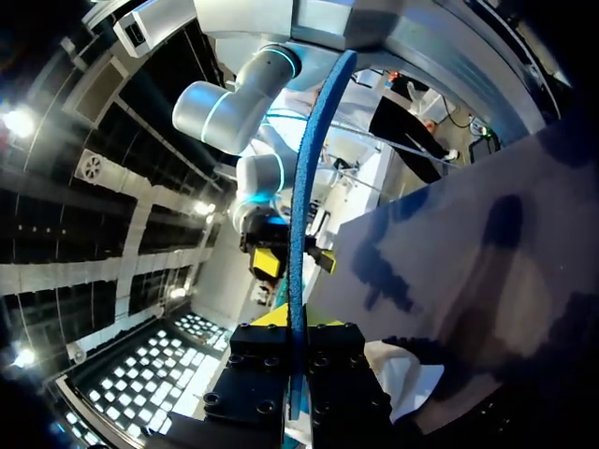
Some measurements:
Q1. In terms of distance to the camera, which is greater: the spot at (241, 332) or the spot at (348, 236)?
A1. the spot at (348, 236)

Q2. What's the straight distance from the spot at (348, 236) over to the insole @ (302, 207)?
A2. about 76.2 centimeters

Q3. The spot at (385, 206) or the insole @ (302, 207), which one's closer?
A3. the insole @ (302, 207)

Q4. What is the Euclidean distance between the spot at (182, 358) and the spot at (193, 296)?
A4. about 251.1 centimeters

